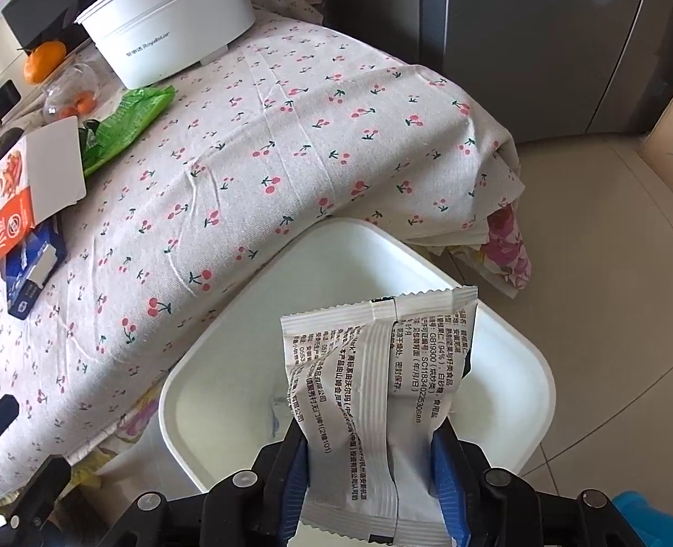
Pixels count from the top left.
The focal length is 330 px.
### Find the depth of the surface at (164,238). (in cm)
21.2cm

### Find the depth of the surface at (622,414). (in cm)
34.2cm

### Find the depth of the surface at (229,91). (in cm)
29.4cm

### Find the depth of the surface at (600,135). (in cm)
60.1cm

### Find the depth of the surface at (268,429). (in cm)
31.3cm

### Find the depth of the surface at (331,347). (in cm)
11.3cm

